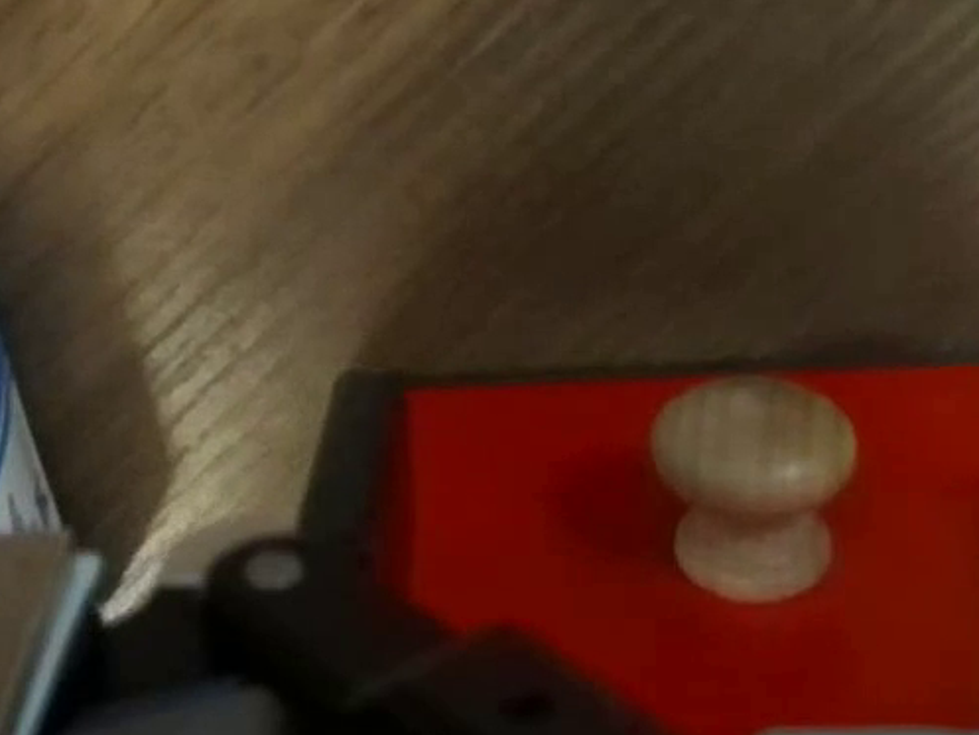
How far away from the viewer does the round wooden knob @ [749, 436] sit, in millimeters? 174
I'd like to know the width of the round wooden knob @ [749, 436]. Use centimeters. 2.0
